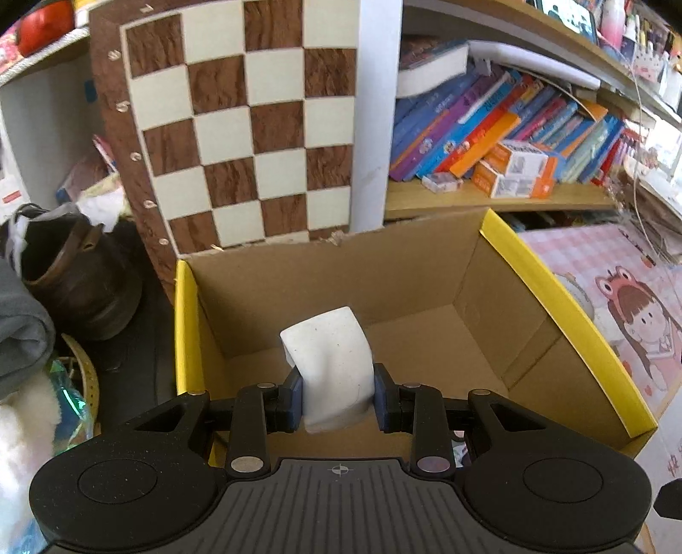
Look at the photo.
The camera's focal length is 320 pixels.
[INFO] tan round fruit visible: no
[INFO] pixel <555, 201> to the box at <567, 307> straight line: 38.3 centimeters
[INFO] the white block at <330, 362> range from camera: 13.7 centimeters
